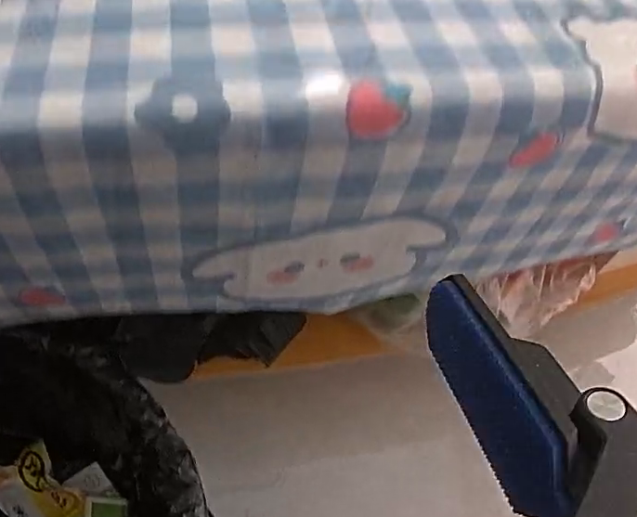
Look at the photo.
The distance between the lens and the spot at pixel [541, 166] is 241 mm.
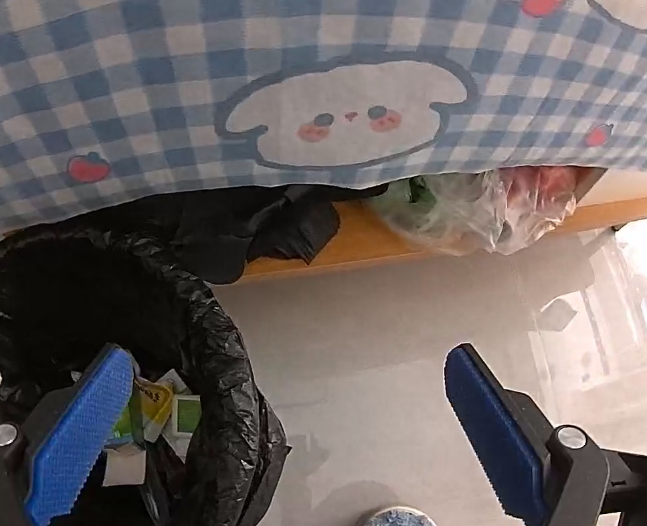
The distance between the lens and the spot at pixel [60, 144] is 165 mm.
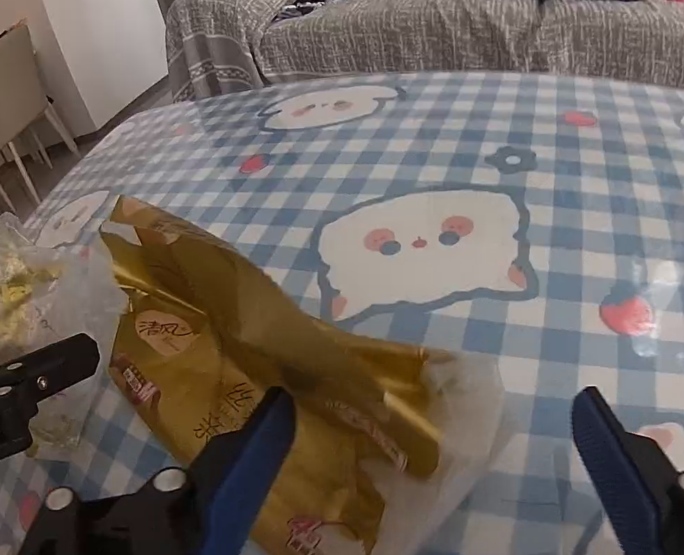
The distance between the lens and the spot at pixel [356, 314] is 181 mm.
